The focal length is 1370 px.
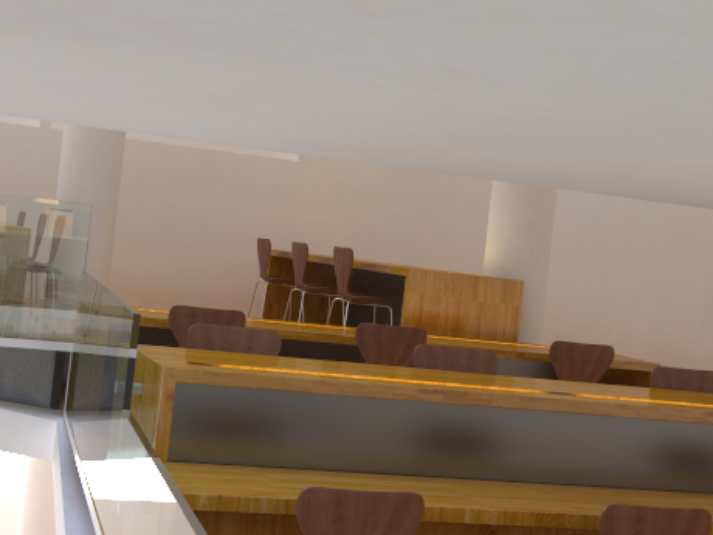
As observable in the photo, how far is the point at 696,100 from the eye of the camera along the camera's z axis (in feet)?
4.25

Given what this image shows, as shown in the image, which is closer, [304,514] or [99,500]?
[304,514]

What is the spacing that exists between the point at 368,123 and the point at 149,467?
1980 mm

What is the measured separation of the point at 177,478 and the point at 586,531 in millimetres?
1622

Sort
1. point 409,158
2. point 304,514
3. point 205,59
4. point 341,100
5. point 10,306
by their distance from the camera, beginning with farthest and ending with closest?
1. point 10,306
2. point 304,514
3. point 409,158
4. point 341,100
5. point 205,59

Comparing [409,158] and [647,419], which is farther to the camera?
[647,419]

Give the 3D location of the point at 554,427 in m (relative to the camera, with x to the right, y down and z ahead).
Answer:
(0.72, 0.58, 5.05)

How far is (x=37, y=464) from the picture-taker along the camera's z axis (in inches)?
368

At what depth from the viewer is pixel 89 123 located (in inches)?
98.5

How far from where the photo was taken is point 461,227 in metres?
12.3

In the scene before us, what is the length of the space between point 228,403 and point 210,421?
0.08 metres

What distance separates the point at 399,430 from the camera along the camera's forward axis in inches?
191

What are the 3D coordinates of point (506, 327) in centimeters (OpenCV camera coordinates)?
(91, 37, 843)

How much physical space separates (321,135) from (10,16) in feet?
3.29

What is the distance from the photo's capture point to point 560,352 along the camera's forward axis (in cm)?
742

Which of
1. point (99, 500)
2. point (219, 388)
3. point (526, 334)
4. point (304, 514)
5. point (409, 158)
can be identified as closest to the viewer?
point (409, 158)

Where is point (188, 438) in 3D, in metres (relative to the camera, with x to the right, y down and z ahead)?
(-0.56, 0.57, 4.61)

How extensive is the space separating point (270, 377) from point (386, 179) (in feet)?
24.5

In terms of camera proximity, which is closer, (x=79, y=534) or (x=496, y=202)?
(x=79, y=534)

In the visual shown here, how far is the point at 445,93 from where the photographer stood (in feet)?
4.79

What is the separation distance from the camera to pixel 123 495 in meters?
4.20

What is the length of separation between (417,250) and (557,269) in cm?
123

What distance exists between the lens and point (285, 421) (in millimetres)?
4711
